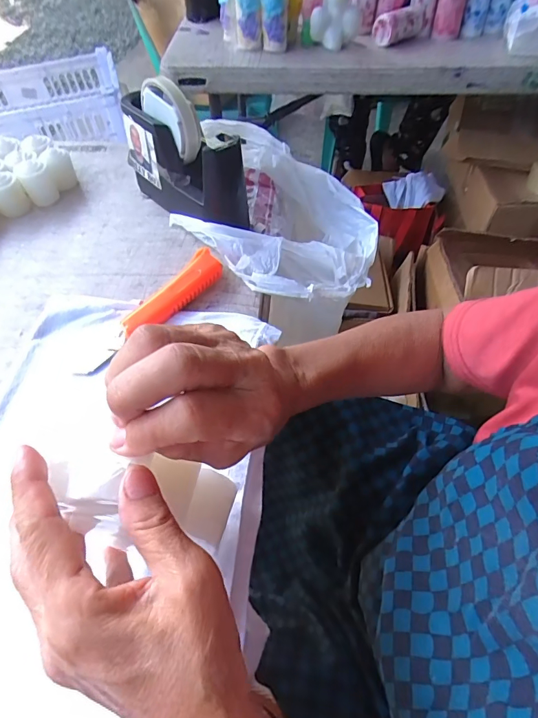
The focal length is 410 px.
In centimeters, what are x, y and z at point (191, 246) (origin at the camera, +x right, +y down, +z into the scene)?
(-8.9, -12.9, 47.3)

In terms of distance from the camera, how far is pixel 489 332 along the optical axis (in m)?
0.298

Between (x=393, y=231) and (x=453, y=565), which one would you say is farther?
(x=393, y=231)

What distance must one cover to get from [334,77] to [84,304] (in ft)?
2.282

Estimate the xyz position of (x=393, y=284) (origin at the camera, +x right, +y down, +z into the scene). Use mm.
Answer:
(338, -203, 1124)

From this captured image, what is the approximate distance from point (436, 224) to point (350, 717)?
1.117 meters

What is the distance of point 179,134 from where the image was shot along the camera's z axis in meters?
0.445

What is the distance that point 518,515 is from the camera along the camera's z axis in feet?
0.692

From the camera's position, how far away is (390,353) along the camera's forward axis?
319 millimetres

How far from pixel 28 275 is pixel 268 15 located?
2.614 ft

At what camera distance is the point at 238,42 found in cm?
90.5

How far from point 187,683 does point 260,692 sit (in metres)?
0.232

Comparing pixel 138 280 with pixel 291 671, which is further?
pixel 138 280

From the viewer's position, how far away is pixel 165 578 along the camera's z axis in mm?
169

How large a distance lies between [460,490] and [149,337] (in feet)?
0.710

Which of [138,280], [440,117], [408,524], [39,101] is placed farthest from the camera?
[440,117]

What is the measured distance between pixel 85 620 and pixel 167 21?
188.6 cm

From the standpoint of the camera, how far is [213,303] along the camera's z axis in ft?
1.369

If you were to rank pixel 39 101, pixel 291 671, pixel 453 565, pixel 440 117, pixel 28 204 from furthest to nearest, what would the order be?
pixel 440 117
pixel 39 101
pixel 28 204
pixel 291 671
pixel 453 565

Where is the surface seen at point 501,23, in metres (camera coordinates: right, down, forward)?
(0.455, -0.657, 0.811)

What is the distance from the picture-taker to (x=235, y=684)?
163mm

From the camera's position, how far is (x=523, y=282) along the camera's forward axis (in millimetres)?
758

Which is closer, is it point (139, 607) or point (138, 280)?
point (139, 607)
